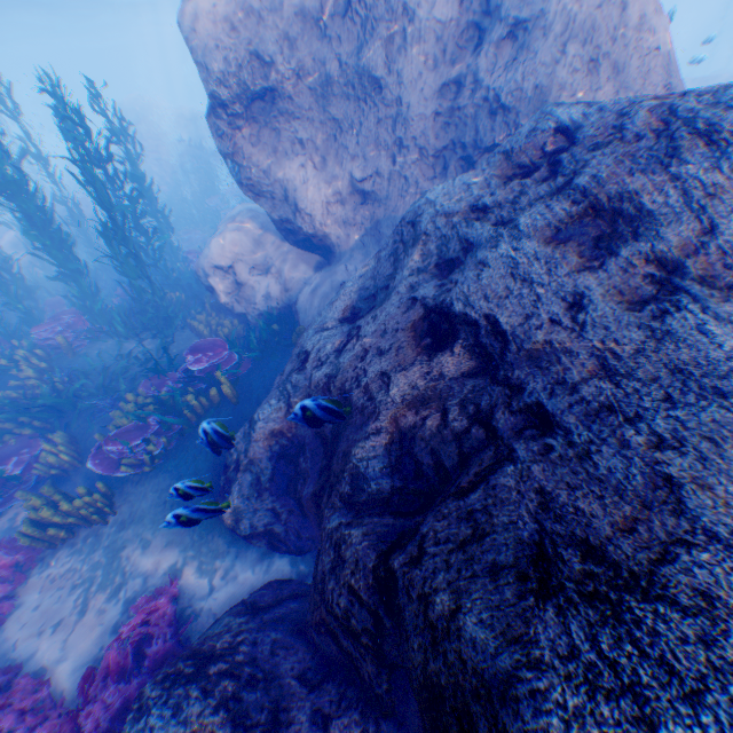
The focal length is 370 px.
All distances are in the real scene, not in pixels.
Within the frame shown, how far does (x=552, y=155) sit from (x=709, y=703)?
5.15 metres

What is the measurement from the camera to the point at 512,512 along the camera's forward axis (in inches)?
97.7

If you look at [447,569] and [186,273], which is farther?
[186,273]

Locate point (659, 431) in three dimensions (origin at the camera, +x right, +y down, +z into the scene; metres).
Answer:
(1.94, 0.43, 2.42)

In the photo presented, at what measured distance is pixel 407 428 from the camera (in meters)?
4.03

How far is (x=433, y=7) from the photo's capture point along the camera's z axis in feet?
22.9

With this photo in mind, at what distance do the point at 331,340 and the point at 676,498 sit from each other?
179 inches

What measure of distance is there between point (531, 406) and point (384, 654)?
240 cm

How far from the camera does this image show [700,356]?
2617mm

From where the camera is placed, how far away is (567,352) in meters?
3.24

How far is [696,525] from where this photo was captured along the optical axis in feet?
6.31

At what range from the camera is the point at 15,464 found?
24.0ft

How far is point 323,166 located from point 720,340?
8.21 m

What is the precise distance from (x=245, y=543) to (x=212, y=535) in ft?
1.98

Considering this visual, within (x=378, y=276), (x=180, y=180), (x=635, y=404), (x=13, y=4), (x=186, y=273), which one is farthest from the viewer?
(x=13, y=4)

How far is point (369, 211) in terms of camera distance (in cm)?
876

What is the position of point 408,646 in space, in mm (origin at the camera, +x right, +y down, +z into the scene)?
(297, 1986, 2600)

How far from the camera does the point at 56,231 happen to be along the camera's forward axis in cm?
961

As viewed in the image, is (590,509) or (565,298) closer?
(590,509)

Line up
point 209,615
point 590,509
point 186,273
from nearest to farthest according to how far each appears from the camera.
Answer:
point 590,509, point 209,615, point 186,273

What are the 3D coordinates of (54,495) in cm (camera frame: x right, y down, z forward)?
(-558, 230, 655)

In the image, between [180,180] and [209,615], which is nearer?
[209,615]

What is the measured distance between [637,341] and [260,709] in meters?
4.65
